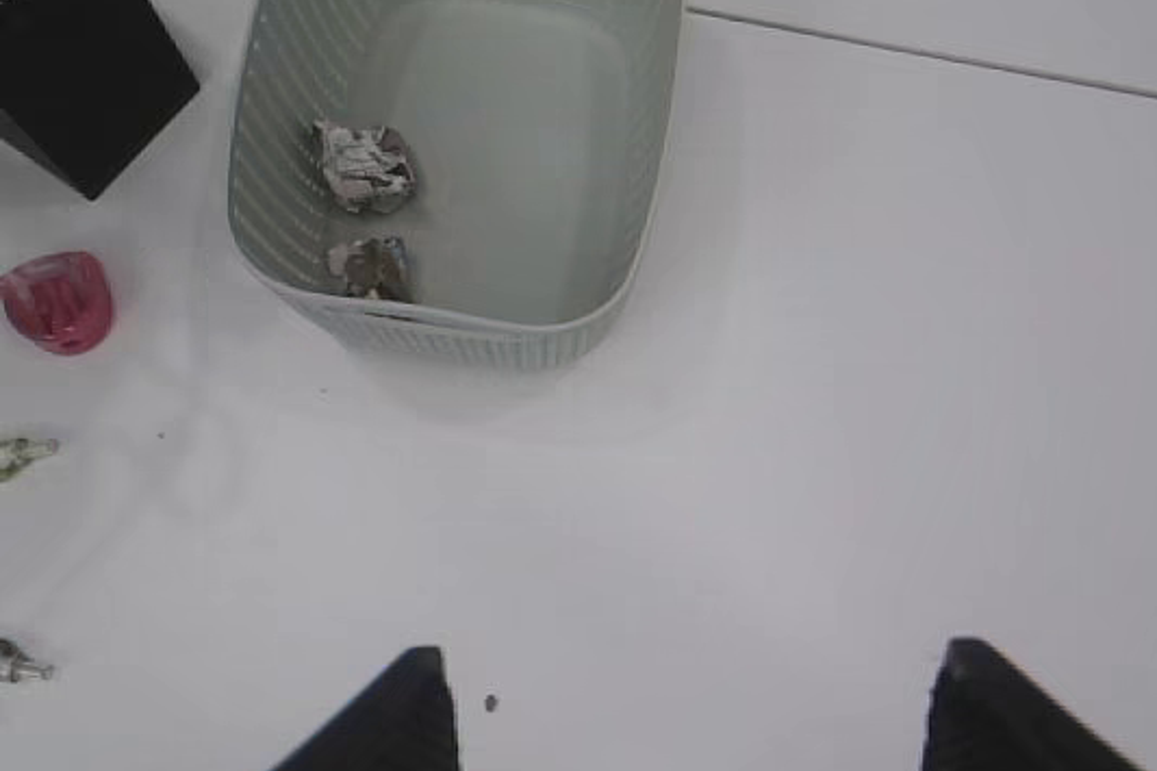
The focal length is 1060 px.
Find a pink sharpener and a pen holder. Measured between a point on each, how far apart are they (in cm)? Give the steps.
Pink sharpener: pixel (57, 300), depth ~ 44.0 cm
Pen holder: pixel (74, 59), depth ~ 40.9 cm
Offset in the image plane ~ 9.1 cm
Depth offset = 44.0 - 40.9 = 3.1 cm
Total distance = sqrt(offset in the image plane**2 + depth offset**2) = sqrt(9.1**2 + 3.1**2) = 9.6 cm
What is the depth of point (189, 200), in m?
0.47
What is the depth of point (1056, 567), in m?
0.47
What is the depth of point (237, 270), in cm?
46.8
